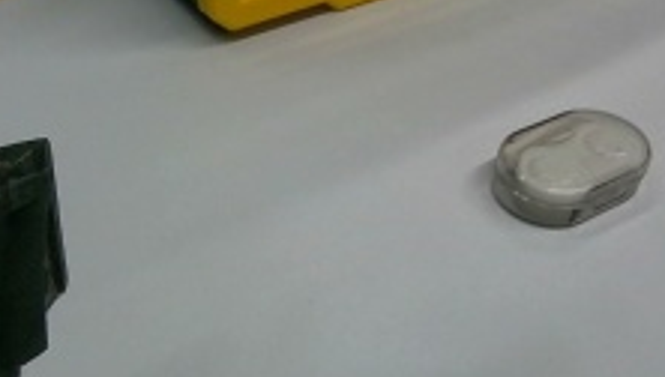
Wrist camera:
The z-distance from the camera to the oval case at x=573, y=169 is 24.5 cm.
The depth at the surface at x=381, y=94 is 31.0 cm.
Along the camera's viewing axis, the surface at x=7, y=91 is 30.8 cm out.
Along the camera's viewing axis, the surface at x=510, y=22 is 36.1 cm out.
As for the surface at x=333, y=163 and the surface at x=103, y=318, the farther away is the surface at x=333, y=163.
Between the surface at x=594, y=124 and the surface at x=498, y=55, the one lying at greater depth is the surface at x=498, y=55.
Between the surface at x=381, y=94 and the oval case at x=573, y=169, the distance is 10.0 cm.
